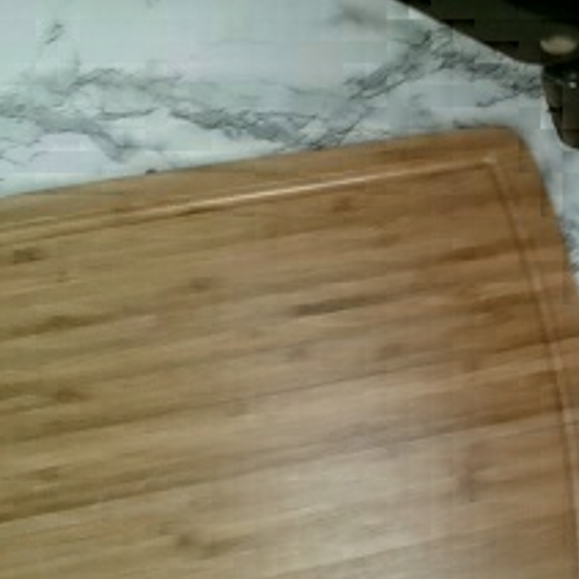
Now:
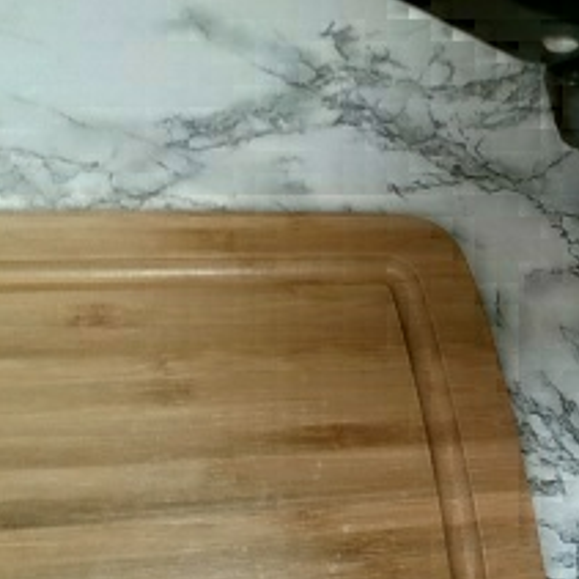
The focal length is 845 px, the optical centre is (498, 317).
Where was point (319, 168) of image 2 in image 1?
[436, 99]
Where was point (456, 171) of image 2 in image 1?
[514, 87]
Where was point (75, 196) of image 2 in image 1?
[309, 136]
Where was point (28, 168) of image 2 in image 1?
[281, 123]
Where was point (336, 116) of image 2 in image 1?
[440, 63]
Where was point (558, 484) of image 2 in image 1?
out of view
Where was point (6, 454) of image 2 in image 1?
[319, 277]
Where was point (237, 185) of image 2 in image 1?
[393, 116]
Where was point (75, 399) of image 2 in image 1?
[344, 247]
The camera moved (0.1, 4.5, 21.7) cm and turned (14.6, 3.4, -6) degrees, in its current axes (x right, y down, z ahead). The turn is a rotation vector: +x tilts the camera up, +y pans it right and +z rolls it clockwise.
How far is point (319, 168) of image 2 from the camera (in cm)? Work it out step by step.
In image 1: (436, 99)
Lens distortion: small
With the camera's turn undone = (436, 99) rotated by (-14.6, -3.4, 6) degrees = (399, 310)
Parallax in y = 310 - 168 = 142 px
Pixels from centre = 310 - 317 = -7 px
Depth = (focal length × move down - pixels from centre × move ahead) / parallax = (845 × 4.5 - (-7) × 21.7) / 142 = (3802.5 - (-151.9)) / 142 = 3954.4 / 142 = 27.8 cm
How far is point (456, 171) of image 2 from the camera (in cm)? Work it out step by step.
In image 1: (514, 87)
Lens distortion: small
With the camera's turn undone = (514, 87) rotated by (-14.6, -3.4, 6) degrees = (476, 308)
Parallax in y = 308 - 171 = 137 px
Pixels from centre = 308 - 317 = -9 px
Depth = (focal length × move down - pixels from centre × move ahead) / parallax = (845 × 4.5 - (-9) × 21.7) / 137 = (3802.5 - (-195.3)) / 137 = 3997.8 / 137 = 29.2 cm
